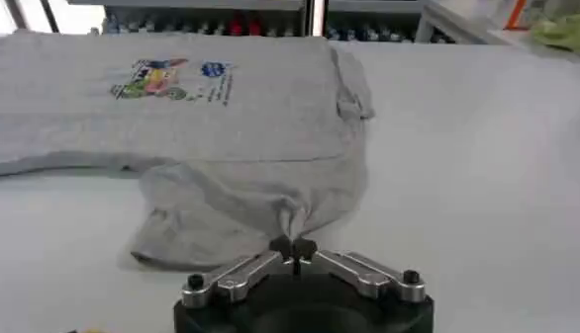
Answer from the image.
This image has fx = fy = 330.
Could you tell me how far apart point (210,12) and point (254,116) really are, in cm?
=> roughly 129.1 cm
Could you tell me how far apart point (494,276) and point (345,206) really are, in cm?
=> roughly 11.1 cm
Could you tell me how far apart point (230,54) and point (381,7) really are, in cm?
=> roughly 92.6 cm
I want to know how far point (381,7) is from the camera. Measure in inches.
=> It's about 48.5 in away.
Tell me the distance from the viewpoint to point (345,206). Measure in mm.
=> That's 263 mm.
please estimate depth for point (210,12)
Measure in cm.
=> 145.8 cm or so.
